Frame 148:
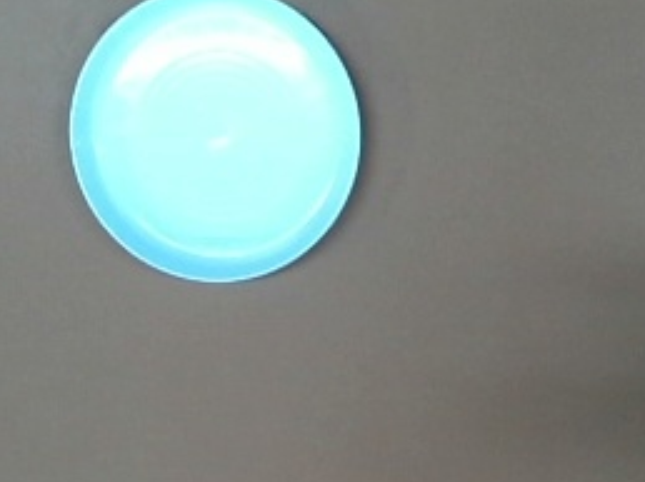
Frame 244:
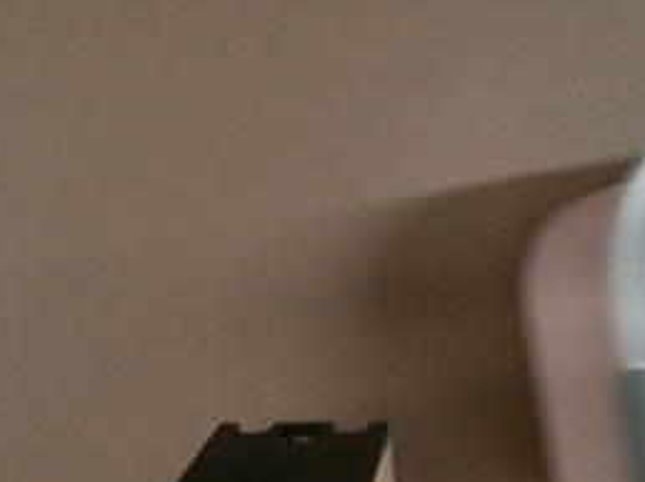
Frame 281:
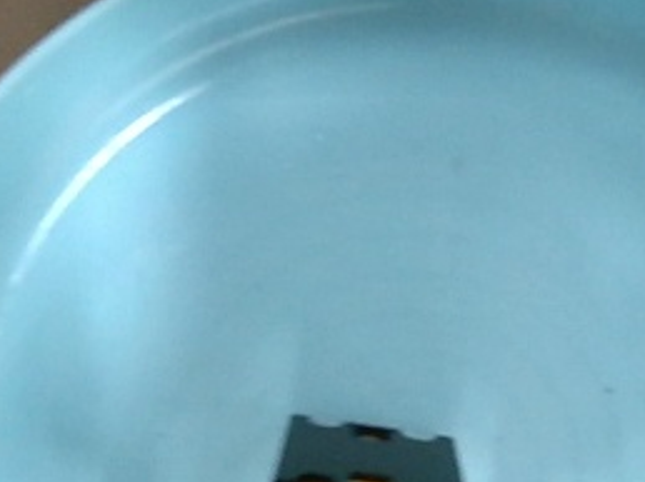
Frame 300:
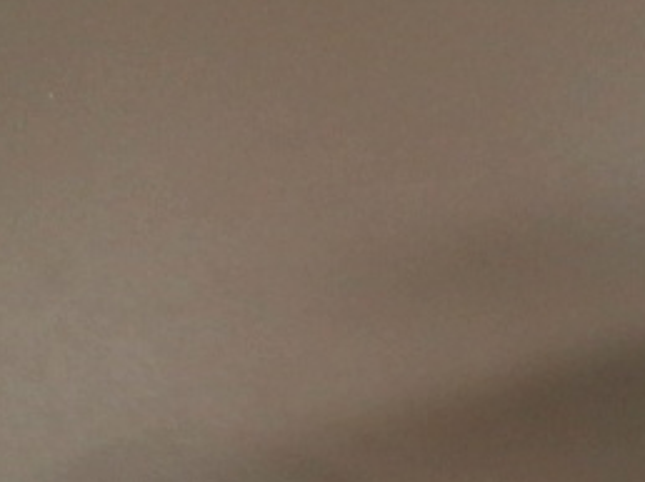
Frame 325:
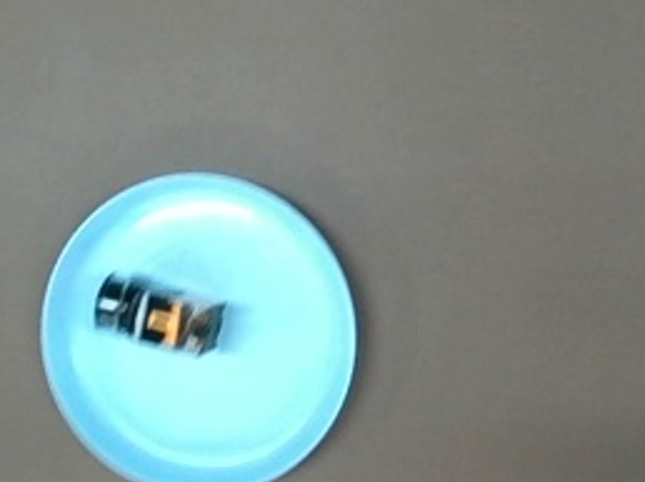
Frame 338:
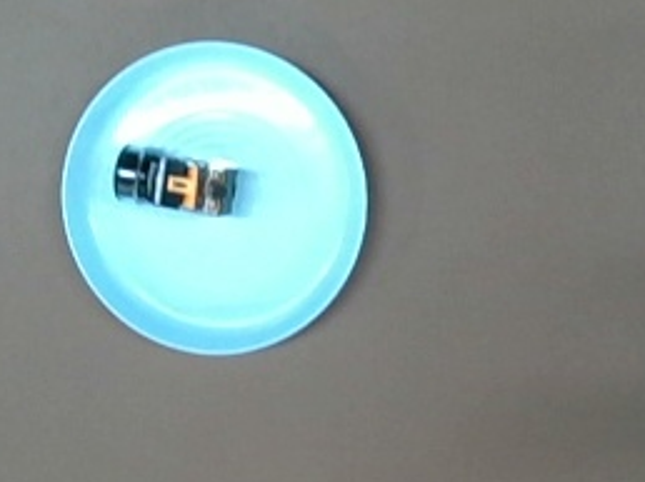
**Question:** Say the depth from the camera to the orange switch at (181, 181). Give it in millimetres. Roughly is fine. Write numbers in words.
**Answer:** five hundred sixty-five millimetres

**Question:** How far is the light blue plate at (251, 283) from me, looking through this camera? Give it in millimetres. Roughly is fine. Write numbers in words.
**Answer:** five hundred ninety-four millimetres

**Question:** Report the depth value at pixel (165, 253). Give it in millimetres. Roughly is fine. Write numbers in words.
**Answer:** five hundred ninety-nine millimetres

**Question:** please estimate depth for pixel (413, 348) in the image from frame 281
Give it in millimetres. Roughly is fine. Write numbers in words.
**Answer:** one hundred sixty-one millimetres

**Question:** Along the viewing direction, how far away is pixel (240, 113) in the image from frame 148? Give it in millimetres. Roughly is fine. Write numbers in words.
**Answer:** six hundred twenty-four millimetres

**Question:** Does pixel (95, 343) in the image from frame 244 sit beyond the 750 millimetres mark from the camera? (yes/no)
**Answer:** no

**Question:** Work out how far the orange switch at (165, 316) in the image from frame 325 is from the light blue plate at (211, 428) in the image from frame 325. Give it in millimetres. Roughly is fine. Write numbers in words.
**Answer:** seventy-seven millimetres

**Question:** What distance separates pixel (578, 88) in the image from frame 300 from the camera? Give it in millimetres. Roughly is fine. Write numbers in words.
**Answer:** four hundred twenty millimetres

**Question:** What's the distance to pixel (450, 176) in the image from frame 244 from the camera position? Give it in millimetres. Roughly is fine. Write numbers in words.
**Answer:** four hundred seventy-seven millimetres

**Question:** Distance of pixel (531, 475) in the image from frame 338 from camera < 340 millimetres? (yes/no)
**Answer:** no

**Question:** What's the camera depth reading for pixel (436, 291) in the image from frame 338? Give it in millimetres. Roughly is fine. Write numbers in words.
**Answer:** five hundred eighty-six millimetres

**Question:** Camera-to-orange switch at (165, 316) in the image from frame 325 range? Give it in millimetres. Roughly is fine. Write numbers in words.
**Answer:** five hundred thirty-nine millimetres

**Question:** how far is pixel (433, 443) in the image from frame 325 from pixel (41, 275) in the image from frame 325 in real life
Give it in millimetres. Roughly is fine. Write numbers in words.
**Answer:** two hundred fifty-four millimetres

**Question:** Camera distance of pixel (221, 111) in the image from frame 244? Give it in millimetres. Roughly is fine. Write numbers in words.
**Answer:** four hundred fifty-four millimetres

